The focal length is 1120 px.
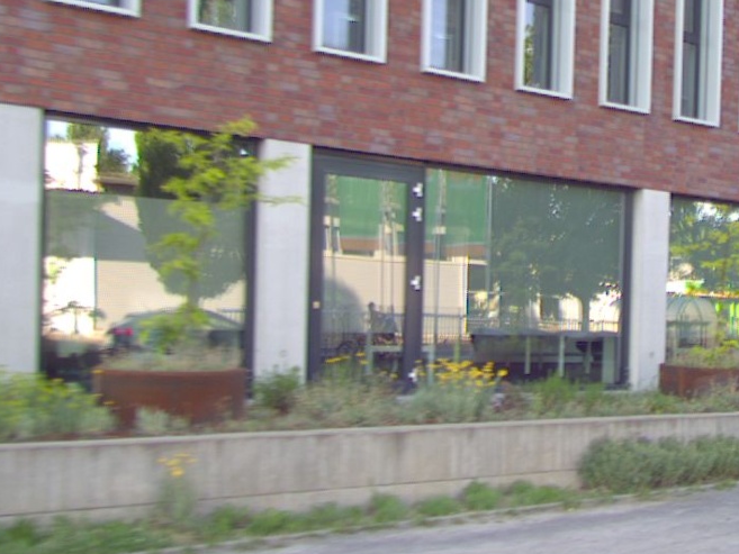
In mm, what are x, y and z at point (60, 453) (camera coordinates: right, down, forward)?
(-1991, 1114, 7515)

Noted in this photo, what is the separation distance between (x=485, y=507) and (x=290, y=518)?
1.59 meters

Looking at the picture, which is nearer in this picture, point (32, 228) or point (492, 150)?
point (32, 228)

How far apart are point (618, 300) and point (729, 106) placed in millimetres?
3213

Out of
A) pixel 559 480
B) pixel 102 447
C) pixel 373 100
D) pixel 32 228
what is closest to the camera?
pixel 102 447

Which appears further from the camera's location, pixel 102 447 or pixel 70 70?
pixel 70 70

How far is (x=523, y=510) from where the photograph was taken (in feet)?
27.8

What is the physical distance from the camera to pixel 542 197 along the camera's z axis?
41.1m

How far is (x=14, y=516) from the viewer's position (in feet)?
24.1

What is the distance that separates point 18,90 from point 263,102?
2385 millimetres

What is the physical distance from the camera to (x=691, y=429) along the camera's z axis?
10.6m

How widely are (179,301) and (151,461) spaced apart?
67.8 inches

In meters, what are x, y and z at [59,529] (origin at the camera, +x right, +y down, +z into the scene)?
(-1.93, 1.54, 7.24)

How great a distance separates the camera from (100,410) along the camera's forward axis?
26.7ft

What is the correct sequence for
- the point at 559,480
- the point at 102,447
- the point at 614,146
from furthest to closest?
the point at 614,146 → the point at 559,480 → the point at 102,447

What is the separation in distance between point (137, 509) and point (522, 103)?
24.5 ft

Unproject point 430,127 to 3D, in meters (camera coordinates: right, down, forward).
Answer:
(0.71, -1.61, 12.62)

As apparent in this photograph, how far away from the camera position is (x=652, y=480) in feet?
32.4

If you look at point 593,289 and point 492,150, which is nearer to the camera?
point 492,150

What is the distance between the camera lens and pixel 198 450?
800cm

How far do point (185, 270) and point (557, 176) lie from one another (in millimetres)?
6082

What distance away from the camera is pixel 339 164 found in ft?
40.3

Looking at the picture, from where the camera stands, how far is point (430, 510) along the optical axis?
8.39 meters
